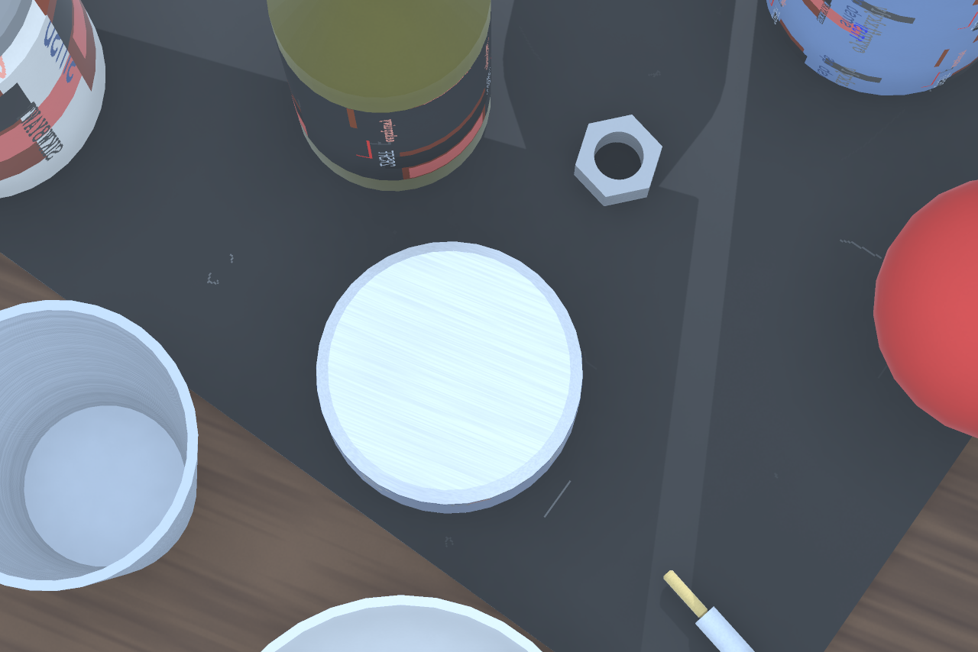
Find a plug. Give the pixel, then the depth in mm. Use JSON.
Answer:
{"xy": [709, 619], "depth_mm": 783}

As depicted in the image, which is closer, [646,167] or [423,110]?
[423,110]

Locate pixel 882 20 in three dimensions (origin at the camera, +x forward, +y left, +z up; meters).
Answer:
(0.745, -0.121, 0.094)

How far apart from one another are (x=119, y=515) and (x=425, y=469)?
0.107 m

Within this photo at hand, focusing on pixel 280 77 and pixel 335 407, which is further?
pixel 280 77

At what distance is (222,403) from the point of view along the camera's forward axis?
80.4 centimetres

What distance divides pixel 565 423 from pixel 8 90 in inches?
7.91

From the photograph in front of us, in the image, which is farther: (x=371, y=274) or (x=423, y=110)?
(x=371, y=274)

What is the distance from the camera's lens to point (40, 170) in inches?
31.50

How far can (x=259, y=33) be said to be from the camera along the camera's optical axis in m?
0.828

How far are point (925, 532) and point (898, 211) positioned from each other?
0.108 meters

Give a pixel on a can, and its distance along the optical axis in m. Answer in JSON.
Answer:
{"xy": [449, 376], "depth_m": 0.771}

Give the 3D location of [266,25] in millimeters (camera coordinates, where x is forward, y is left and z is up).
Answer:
(828, 76, 102)

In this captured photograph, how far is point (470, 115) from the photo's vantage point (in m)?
0.773

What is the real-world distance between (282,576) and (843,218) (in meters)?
0.222

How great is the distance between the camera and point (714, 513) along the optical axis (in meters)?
0.798

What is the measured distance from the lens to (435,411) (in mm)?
768

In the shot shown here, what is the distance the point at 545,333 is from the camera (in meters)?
0.773

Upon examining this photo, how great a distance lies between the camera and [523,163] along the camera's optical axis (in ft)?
2.689
